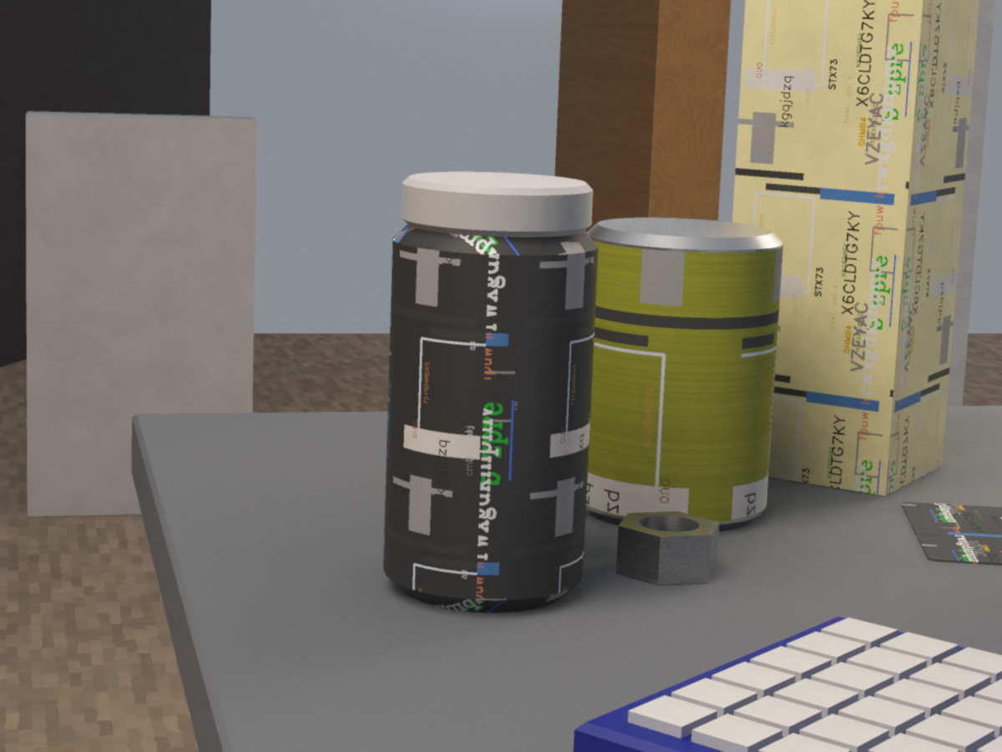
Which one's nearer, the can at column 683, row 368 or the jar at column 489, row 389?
the jar
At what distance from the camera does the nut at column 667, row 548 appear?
about 67 cm
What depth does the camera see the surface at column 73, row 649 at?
about 258 cm
